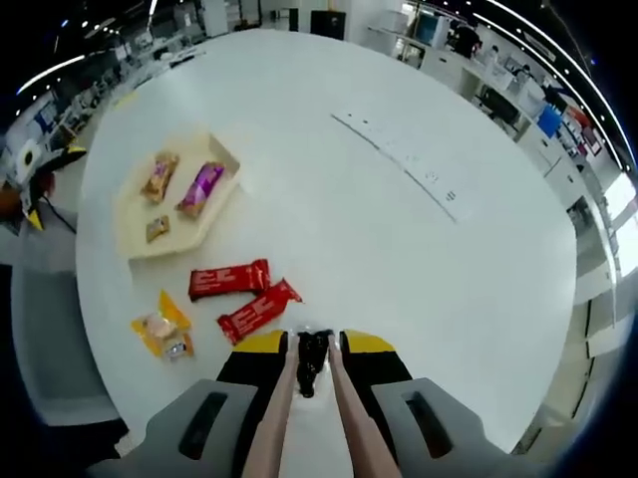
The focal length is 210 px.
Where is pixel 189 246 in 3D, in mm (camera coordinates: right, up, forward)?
(-136, -6, 201)

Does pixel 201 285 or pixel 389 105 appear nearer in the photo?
pixel 201 285

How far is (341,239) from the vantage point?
242mm

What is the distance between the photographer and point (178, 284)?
20.8 centimetres

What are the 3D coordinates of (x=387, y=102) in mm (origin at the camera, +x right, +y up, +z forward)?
(167, 323, 395)

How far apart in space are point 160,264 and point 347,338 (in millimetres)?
245

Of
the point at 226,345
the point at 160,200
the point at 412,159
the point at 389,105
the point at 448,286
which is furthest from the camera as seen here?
the point at 389,105

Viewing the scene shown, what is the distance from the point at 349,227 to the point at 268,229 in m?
0.095

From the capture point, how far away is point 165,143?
31.4 cm

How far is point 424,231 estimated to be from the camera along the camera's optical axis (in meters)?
0.252

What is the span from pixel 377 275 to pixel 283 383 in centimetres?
18.2

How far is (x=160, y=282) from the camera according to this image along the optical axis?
0.207 m

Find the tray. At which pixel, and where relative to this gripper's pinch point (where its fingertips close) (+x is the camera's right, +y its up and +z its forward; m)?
[135, 234], offset (-0.274, 0.064, 0.097)

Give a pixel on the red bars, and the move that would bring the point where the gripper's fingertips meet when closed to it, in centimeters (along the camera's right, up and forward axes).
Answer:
(235, 280), offset (-9.3, 1.5, 7.5)

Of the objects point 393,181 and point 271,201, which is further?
point 393,181

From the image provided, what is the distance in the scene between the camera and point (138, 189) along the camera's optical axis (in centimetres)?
24.3

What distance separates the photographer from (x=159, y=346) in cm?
16.3

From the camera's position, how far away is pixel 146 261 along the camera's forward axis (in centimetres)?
21.6

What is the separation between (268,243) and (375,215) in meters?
0.135
